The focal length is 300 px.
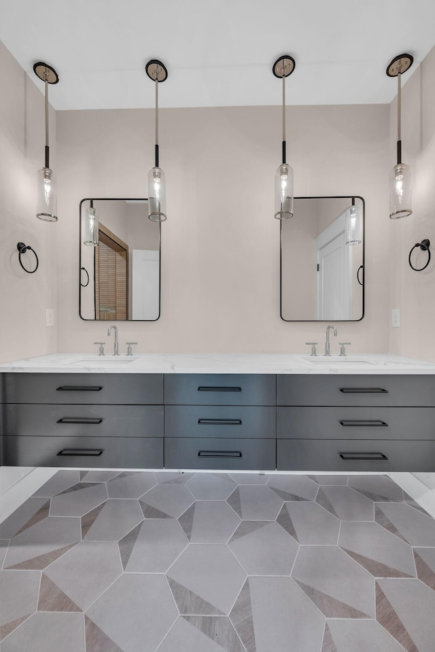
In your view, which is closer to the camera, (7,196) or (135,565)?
(135,565)

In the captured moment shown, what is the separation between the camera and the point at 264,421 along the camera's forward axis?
4.94ft

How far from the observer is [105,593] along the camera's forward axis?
1.19 m

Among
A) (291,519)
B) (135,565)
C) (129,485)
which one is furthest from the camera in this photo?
(129,485)

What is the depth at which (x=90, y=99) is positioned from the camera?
2.10 metres

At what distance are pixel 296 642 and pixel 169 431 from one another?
90 centimetres

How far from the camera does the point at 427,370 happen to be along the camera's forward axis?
4.84 ft

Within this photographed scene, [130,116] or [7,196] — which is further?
[130,116]

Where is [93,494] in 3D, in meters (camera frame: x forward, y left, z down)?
(1.84, 0.77, 1.04)

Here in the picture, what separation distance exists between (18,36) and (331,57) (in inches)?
69.9

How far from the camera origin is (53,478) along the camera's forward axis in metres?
2.01

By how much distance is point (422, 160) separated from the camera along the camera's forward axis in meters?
1.81

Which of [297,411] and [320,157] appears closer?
[297,411]

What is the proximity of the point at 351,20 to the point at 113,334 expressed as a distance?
2308 mm

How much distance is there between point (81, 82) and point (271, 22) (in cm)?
124

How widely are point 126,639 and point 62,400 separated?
0.99 meters

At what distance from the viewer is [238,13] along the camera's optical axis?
5.04 feet

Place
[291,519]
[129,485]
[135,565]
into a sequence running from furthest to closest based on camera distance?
[129,485] > [291,519] > [135,565]

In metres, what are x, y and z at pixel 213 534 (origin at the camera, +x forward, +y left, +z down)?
(1.51, 0.02, 1.06)

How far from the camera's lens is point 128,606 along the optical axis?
115cm

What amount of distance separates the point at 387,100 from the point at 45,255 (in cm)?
262

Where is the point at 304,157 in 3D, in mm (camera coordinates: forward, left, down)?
(2150, -624, -1214)

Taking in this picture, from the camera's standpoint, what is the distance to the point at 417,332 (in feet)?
6.05
